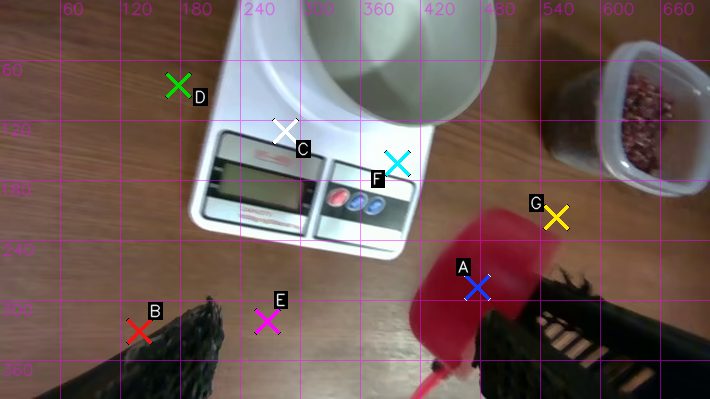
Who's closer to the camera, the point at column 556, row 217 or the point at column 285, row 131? the point at column 285, row 131
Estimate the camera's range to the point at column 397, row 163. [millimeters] 264 millimeters
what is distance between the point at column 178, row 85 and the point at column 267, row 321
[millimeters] 168 millimeters
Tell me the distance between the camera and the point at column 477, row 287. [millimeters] 126 millimeters
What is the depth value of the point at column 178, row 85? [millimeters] 224 millimeters
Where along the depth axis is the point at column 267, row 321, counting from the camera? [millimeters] 254 millimeters
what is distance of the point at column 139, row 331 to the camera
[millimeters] 221 millimeters
